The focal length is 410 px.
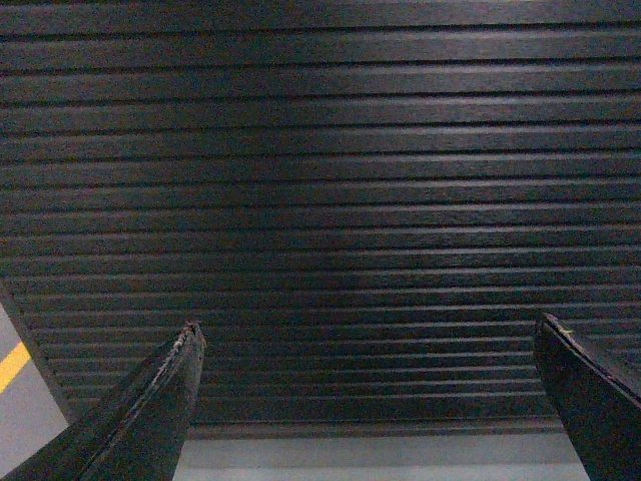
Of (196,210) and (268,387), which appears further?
(268,387)

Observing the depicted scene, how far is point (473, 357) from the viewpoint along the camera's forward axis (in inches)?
16.97

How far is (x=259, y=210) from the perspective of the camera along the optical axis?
1.117 ft

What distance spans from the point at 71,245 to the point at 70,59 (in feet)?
0.52

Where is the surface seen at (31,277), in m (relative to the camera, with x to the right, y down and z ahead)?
(-0.280, 0.026, 0.377)

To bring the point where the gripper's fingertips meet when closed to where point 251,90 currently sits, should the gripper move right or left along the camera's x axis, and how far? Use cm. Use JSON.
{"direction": "left", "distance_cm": 6.5}

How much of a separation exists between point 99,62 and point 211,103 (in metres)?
0.08

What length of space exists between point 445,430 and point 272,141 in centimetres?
39.8

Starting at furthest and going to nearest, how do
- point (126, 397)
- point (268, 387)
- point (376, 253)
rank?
1. point (268, 387)
2. point (376, 253)
3. point (126, 397)

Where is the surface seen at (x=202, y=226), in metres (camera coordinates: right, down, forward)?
(-0.110, -0.020, 0.350)

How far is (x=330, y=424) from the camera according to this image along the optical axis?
0.49 metres

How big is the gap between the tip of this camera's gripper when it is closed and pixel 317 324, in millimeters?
310

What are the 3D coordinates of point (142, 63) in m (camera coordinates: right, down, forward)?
(-0.133, -0.133, 0.285)

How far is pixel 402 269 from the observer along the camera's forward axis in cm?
37.3

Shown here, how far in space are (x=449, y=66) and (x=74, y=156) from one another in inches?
11.66

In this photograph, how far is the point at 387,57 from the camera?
0.929 feet

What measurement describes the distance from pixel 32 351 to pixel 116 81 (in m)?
0.31

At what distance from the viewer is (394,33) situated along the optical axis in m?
0.28

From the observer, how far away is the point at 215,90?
0.957ft

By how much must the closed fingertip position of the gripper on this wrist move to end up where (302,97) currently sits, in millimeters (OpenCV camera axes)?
(-28, -135, 197)

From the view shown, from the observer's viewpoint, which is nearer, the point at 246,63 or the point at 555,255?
the point at 246,63

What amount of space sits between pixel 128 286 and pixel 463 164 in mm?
318

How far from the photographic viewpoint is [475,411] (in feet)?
1.55

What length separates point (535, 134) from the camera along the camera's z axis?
1.022 ft

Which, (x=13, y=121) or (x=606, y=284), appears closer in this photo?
(x=13, y=121)

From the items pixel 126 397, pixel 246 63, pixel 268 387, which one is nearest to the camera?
pixel 126 397

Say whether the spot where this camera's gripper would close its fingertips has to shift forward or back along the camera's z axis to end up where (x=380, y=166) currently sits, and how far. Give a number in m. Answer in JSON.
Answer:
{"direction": "forward", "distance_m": 0.223}
